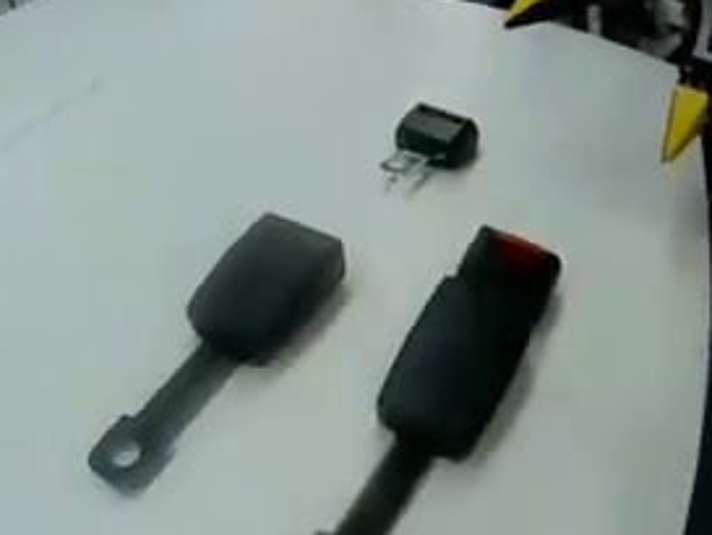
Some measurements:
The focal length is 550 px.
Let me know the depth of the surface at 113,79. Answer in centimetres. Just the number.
50.5

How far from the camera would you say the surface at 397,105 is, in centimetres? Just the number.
45.5

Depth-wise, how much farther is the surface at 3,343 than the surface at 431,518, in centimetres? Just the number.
5.1

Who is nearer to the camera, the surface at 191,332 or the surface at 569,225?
surface at 191,332

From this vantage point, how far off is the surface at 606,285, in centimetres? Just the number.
30.7

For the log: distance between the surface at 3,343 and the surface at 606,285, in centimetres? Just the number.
34.6

